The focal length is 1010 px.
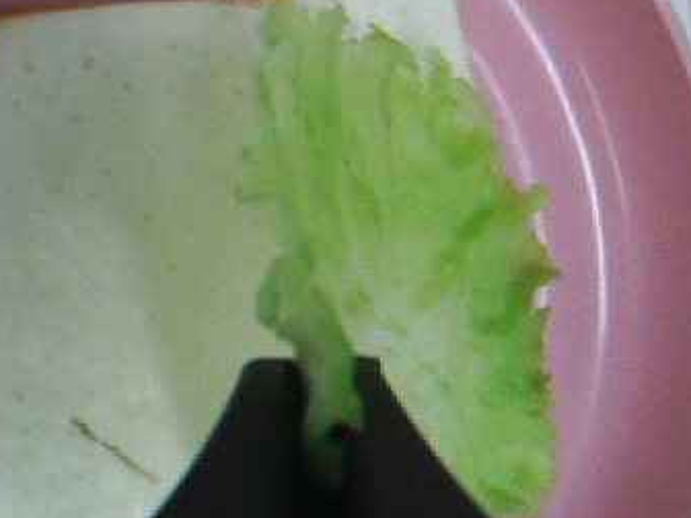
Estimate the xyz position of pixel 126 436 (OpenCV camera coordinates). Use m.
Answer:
(-0.034, 0.027, 0.160)

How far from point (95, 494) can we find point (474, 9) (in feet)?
0.363

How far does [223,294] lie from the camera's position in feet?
0.541

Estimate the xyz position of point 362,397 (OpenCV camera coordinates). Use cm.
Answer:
(0.2, 1.4, 10.6)

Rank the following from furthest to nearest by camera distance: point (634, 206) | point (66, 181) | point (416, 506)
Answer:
point (634, 206) > point (66, 181) > point (416, 506)

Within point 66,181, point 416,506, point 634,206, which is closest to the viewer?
point 416,506

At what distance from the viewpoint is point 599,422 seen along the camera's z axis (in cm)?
22.4

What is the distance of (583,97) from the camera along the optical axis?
209mm

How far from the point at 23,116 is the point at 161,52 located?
0.023 metres

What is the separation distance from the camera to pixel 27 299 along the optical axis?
0.151 metres

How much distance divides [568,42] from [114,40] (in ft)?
0.313

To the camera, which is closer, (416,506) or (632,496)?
(416,506)

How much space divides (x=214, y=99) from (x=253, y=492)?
8.6 cm

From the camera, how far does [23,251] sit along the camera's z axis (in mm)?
150

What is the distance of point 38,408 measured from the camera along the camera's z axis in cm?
15.3

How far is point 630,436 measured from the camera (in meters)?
0.222

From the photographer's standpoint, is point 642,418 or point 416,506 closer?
point 416,506

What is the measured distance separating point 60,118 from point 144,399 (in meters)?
0.046

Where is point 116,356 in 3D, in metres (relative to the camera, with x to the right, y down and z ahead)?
(-0.035, 0.015, 0.158)

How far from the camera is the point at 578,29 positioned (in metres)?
0.201

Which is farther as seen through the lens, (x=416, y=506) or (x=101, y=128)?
(x=101, y=128)

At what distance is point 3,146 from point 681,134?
0.131 m

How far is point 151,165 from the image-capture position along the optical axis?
0.158 m
